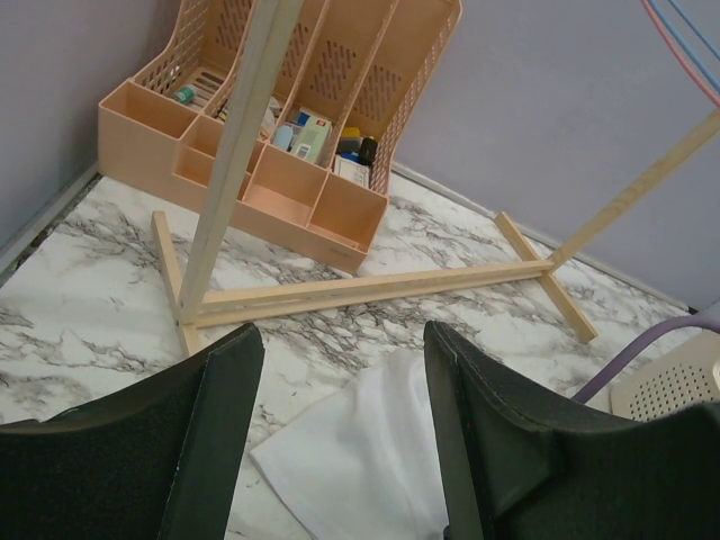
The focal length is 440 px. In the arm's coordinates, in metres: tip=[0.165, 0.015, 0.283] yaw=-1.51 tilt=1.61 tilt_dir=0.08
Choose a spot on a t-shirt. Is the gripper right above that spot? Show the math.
T-shirt: pixel (338, 478)
Going straight down, the gripper lands at: (208, 524)
Offset right in the picture ≈ 0.106 m
Offset up in the picture ≈ 0.048 m
Picture right, in the arm's axes = (cos(yaw), sin(yaw)) = (cos(-1.51), sin(-1.51)) = (0.061, -0.998)
Picture up, in the arm's axes = (-sin(yaw), cos(yaw)) = (0.998, 0.061)
Move = offset right × picture right + offset up × picture up = 0.106 × (0.061, -0.998) + 0.048 × (0.998, 0.061) = (0.054, -0.103) m
Goal = tip + move = (0.165, 0.015) + (0.054, -0.103) = (0.219, -0.088) m
Distance to move = √(0.054² + (-0.103)²) = 0.116 m
Lined up (within 0.02 m)? 0.116 ≥ 0.02, so no
